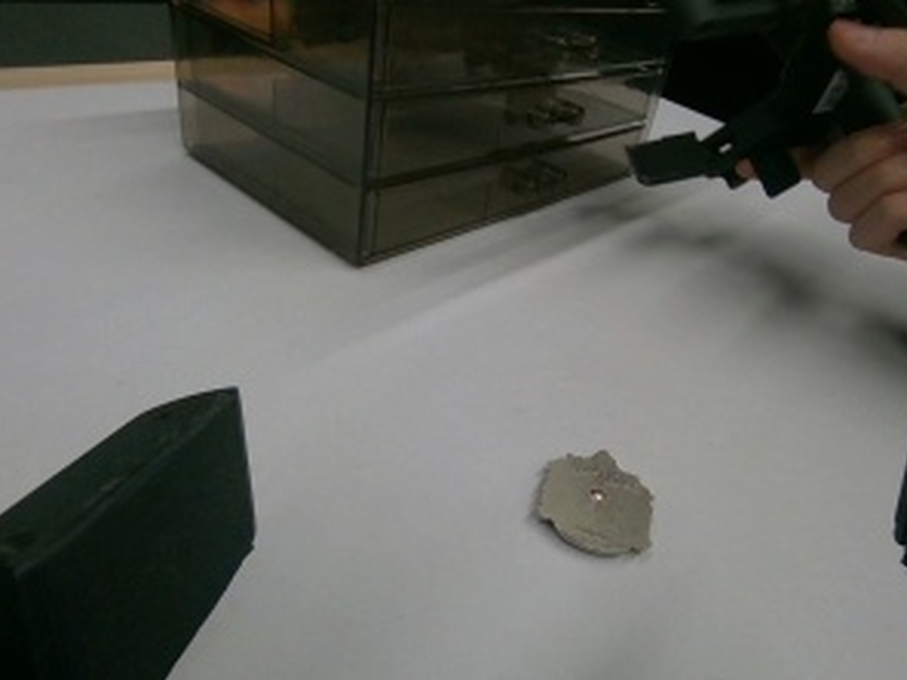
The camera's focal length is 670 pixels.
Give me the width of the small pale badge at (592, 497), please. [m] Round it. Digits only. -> 0.03
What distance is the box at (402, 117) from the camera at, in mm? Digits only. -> 254
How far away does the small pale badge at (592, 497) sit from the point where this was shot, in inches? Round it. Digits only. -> 8
